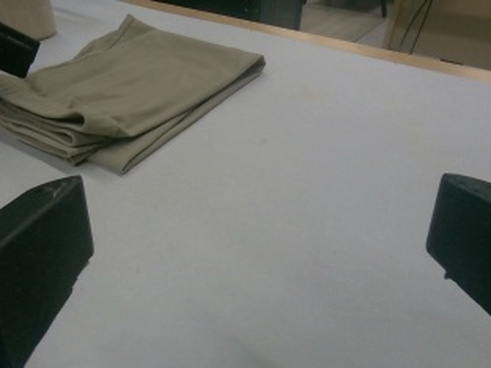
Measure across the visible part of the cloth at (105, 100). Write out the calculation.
True span ≈ 23.4 cm
Endpoints: (13, 134), (245, 51)
Span in the image = √((245 - 13)² + (134 - 51)²) = 246 px
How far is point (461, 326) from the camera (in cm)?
15.7
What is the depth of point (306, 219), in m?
0.210
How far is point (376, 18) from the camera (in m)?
3.104
